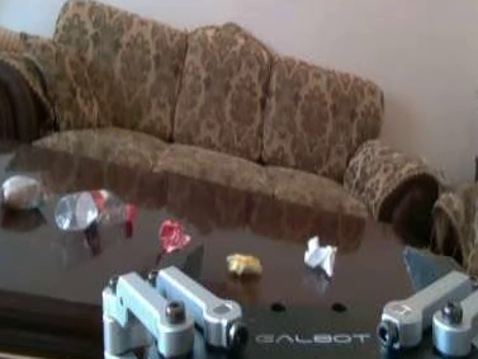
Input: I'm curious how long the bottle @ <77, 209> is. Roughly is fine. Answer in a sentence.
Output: Measured along its longest side, the bottle @ <77, 209> is about 19 centimeters.
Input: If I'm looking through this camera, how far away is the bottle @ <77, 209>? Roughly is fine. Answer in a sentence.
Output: The camera is separated from the bottle @ <77, 209> by 91 centimeters.
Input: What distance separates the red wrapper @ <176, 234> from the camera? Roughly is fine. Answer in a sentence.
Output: Seen from the camera, the red wrapper @ <176, 234> lies at a depth of 91 centimeters.
